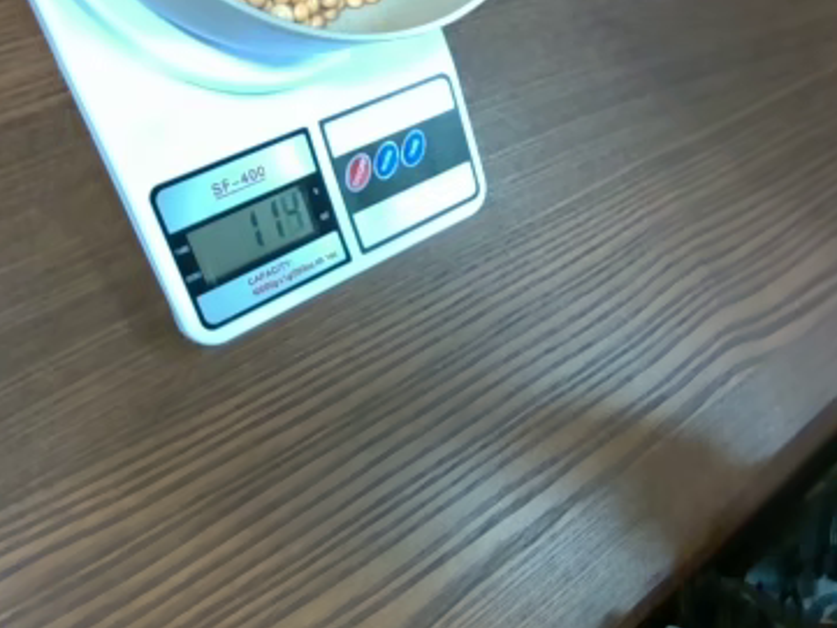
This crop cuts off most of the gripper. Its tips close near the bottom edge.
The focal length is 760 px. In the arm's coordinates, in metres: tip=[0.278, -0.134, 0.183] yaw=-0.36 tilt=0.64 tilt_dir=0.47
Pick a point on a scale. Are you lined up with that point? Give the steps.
Scale: at (295, 165)
Going straight down, the gripper lands at: (102, 434)
Offset right in the image ≈ 0.067 m
Offset up in the image ≈ 0.100 m
Image right, in the arm's axes = (cos(yaw), sin(yaw)) = (cos(-0.36), sin(-0.36)) = (0.936, -0.352)
Image up, in the arm's axes = (-sin(yaw), cos(yaw)) = (0.352, 0.936)
Move = offset right × image right + offset up × image up = 0.067 × (0.936, -0.352) + 0.100 × (0.352, 0.936) = (0.098, 0.070) m
New position = tip + move = (0.278, -0.134) + (0.098, 0.070) = (0.376, -0.064) m
Distance to move = √(0.098² + 0.070²) = 0.120 m
Lined up (within 0.02 m)? 0.120 ≥ 0.02, so no
